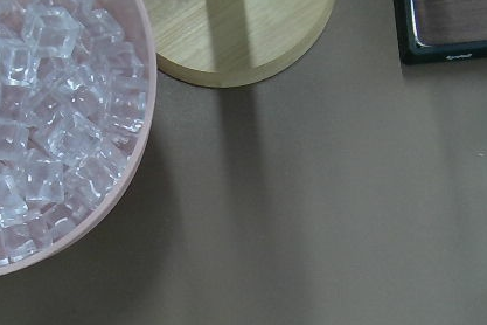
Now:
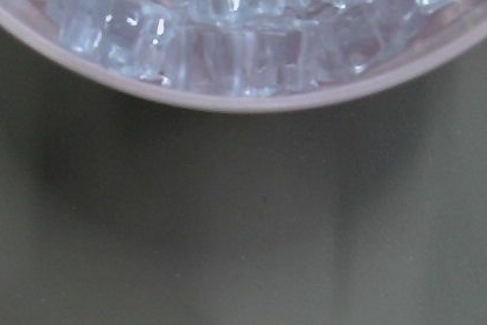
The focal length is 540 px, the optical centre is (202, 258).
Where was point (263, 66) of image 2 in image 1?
[12, 245]
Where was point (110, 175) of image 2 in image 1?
out of view
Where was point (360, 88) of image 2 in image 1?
[34, 259]
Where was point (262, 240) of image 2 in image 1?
out of view
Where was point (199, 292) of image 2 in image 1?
out of view
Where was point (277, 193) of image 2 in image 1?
[79, 305]
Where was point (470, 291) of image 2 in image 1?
out of view
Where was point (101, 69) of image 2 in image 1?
out of view
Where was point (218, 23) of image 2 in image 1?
out of view
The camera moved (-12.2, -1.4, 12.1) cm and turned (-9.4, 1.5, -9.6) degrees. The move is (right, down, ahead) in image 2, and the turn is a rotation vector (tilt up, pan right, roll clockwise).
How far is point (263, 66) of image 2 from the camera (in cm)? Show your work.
Match in image 1: (12, 245)
Lens distortion: small
Corrected for the turn = (12, 245) rotated by (9.4, -1.5, 9.6) degrees = (4, 121)
Disparity in x = 4 - 263 = -259 px
Pixels from centre = 4 - 202 = -198 px
Depth = (focal length * move right - pixels from centre * move ahead) / disparity = (540 * (-12.2) - (-198) * 12.1) / (-259) = (-6588 - (-2395.8)) / (-259) = -4192.2 / (-259) = 16.2 cm
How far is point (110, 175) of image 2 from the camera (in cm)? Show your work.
Match in image 1: out of view, so can't triangulate
Estimated depth ~ 23.4 cm
